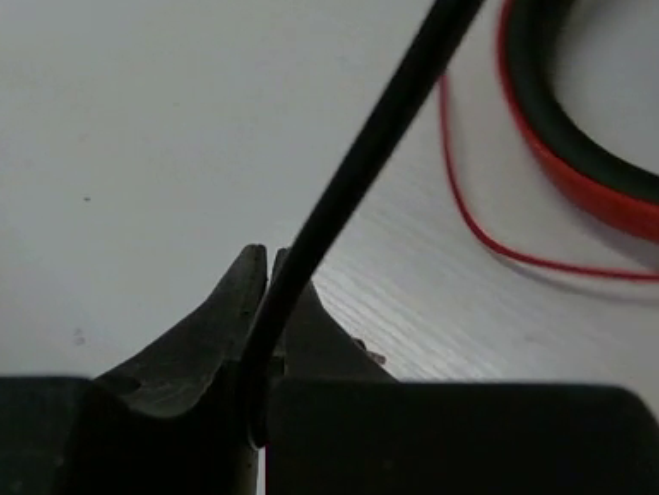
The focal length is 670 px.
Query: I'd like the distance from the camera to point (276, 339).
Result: approx. 9.4 centimetres
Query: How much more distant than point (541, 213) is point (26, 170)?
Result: approx. 10.2 centimetres
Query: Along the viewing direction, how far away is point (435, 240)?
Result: approx. 26.7 centimetres
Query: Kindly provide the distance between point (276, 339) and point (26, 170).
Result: approx. 31.6 centimetres
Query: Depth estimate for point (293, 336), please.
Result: approx. 9.6 centimetres
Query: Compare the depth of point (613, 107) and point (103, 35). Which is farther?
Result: point (103, 35)
